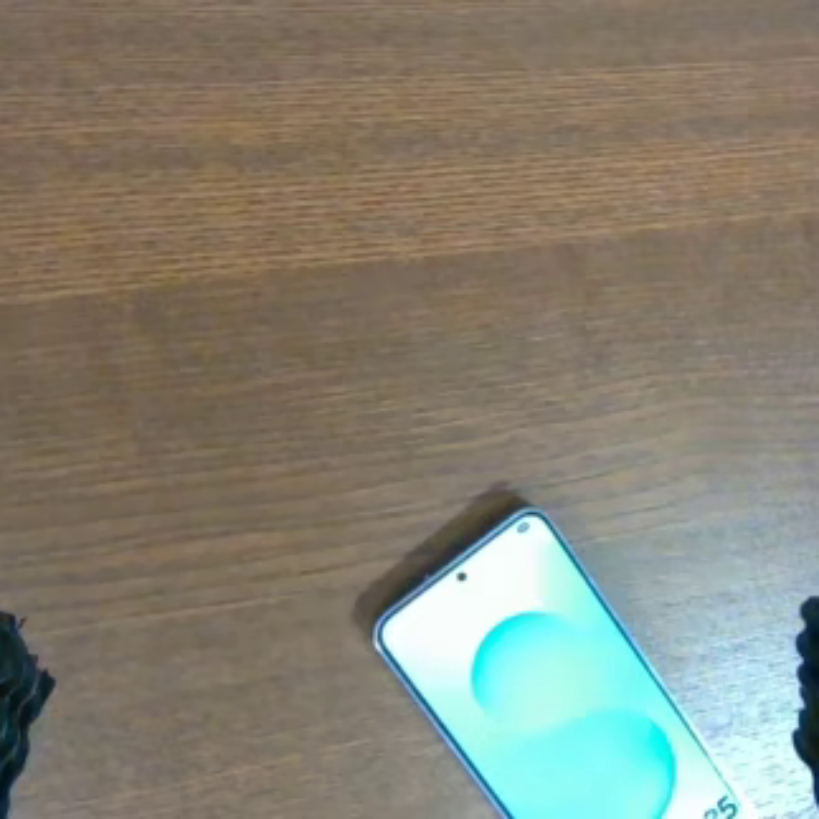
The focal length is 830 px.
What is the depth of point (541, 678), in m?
0.274
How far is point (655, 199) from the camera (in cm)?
29.2
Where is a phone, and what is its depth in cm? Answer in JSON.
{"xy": [510, 652], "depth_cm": 27.2}
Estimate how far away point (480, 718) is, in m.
0.271
